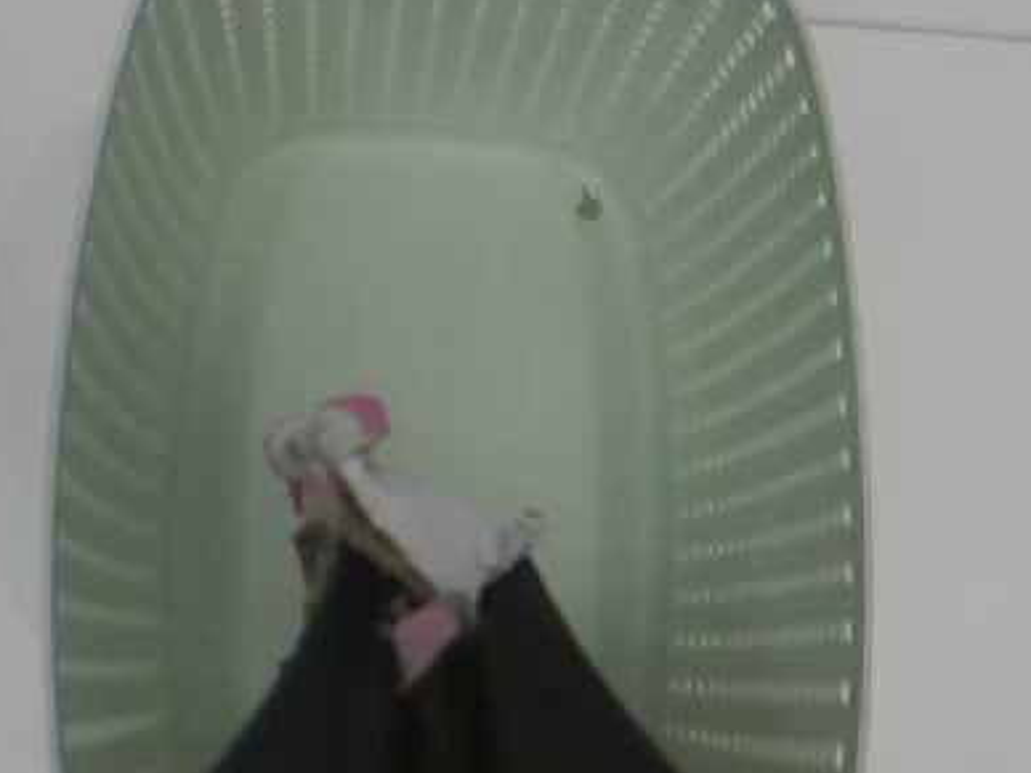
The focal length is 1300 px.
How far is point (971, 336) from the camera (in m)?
0.373
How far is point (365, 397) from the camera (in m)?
0.339
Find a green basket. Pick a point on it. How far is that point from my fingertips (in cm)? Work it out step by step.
Where the fingertips would meet: at (425, 592), depth ≈ 12.1 cm
Green basket: at (753, 532), depth ≈ 29.8 cm
Ahead = object depth - fingertip depth = 29.8 - 12.1 = 17.7 cm
Right of the fingertips ≈ 7.3 cm
Down from the fingertips ≈ 2.3 cm
Distance = √(ahead² + right² + down²) = √(17.7² + 7.3² + 2.3²) = 19.3 cm
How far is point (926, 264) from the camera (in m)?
0.379
